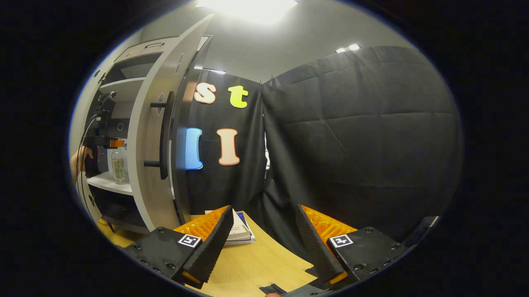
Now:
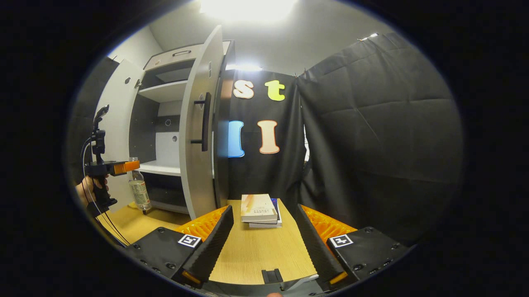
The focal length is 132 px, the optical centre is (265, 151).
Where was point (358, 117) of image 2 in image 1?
[325, 129]
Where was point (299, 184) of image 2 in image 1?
[261, 196]
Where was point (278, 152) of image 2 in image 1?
[238, 163]
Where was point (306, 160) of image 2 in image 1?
[266, 171]
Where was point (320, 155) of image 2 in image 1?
[284, 166]
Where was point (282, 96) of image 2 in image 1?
[245, 103]
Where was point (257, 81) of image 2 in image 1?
[220, 85]
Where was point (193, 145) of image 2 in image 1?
[148, 168]
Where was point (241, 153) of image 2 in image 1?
[199, 165]
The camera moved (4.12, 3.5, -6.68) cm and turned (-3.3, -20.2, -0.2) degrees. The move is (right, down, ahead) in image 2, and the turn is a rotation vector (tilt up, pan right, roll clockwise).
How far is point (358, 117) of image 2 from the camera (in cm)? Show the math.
In image 1: (325, 129)
Lens distortion: too large to triangulate
Depth ≈ 57.3 cm
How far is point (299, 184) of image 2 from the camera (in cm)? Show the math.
In image 1: (261, 196)
Lens distortion: too large to triangulate
Depth ≈ 110.9 cm
